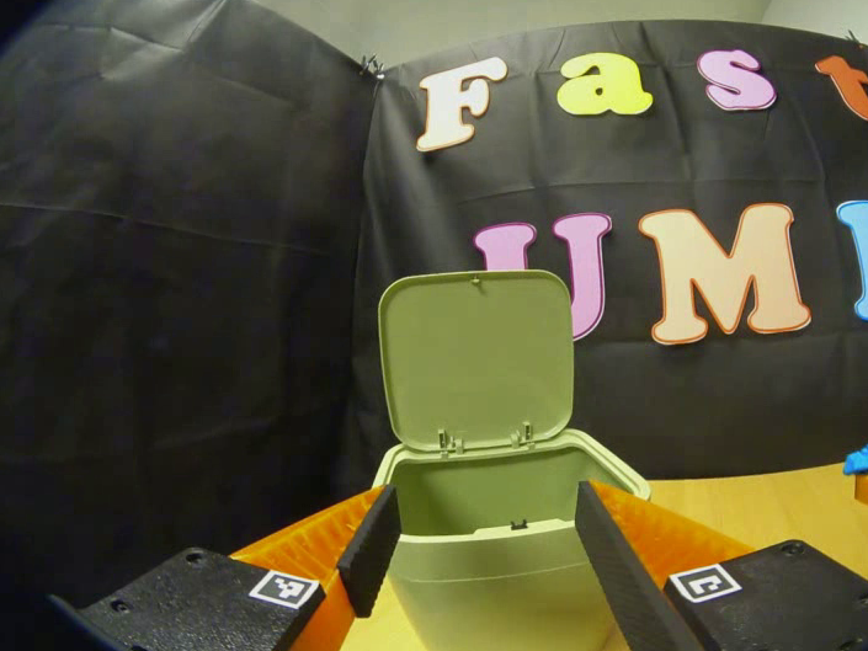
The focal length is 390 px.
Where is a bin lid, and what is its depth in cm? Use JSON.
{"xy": [473, 324], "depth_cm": 37.2}
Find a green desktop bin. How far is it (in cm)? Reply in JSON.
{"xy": [490, 459], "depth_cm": 39.1}
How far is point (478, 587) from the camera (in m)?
0.214
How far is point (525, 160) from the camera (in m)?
0.826
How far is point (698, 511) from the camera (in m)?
0.519
